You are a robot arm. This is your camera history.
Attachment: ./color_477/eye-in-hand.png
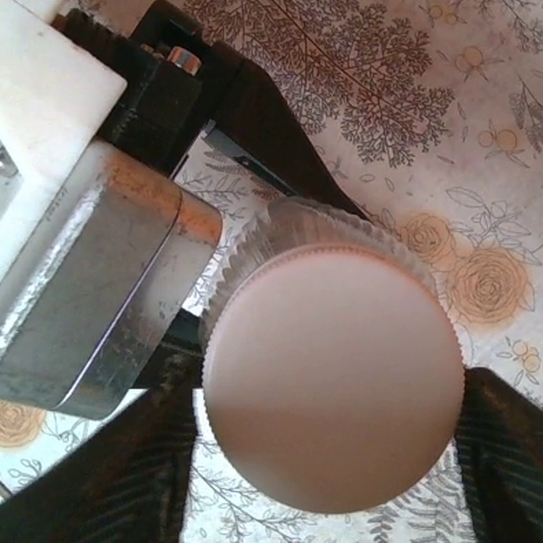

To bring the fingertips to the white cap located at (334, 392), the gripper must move 1 mm to the right, 7 mm up and 6 mm back.
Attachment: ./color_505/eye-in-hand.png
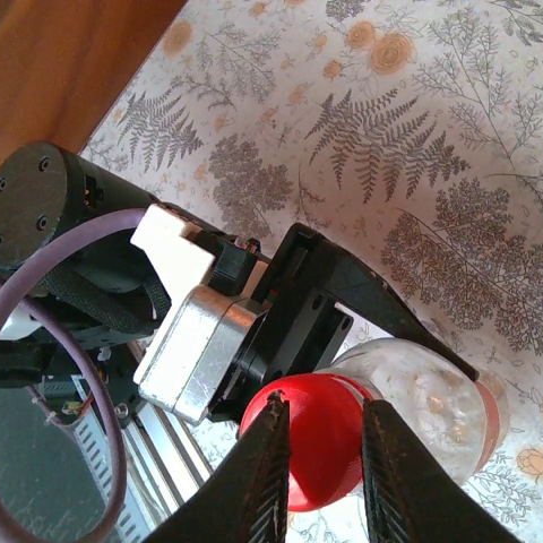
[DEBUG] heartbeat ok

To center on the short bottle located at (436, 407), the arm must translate right.
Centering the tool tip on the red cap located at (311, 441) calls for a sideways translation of 4 mm to the left.
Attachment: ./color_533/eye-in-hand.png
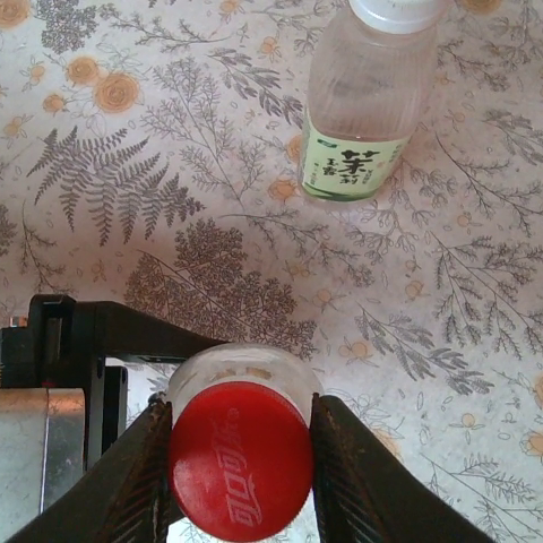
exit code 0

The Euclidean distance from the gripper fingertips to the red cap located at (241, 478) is 13 mm.
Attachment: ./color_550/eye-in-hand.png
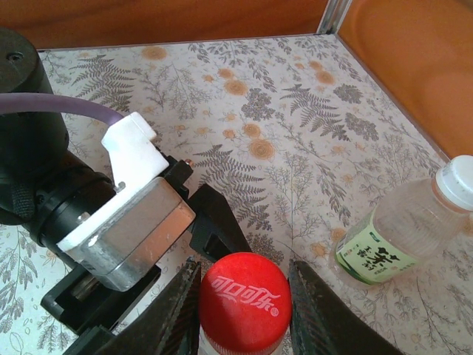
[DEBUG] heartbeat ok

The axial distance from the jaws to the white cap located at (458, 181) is 108 mm.
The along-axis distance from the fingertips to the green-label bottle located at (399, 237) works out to 130 mm.
